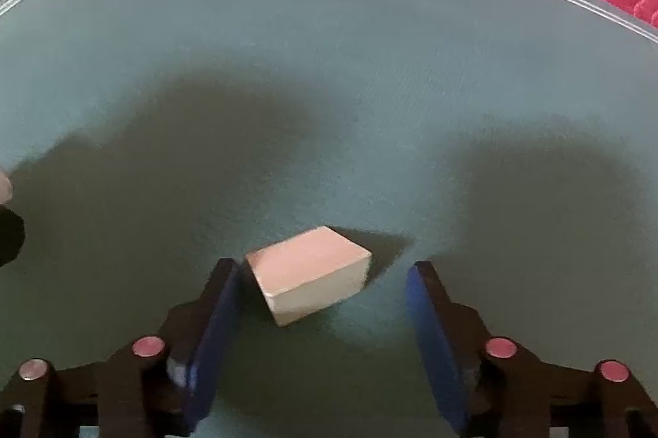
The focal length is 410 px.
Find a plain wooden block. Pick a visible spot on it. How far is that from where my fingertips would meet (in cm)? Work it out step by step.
Where the fingertips would meet: pixel (326, 276), depth ≈ 12.9 cm
Plain wooden block: pixel (315, 268), depth ≈ 11.2 cm
Ahead = object depth − fingertip depth = 11.2 − 12.9 = -1.7 cm
Right of the fingertips ≈ -0.3 cm
Down from the fingertips ≈ -0.7 cm
Total distance = √(ahead² + right² + down²) = √((-1.7)² + (-0.3)² + (-0.7)²) = 1.9 cm
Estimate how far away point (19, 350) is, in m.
0.102
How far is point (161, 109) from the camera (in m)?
0.178
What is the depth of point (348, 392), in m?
0.105
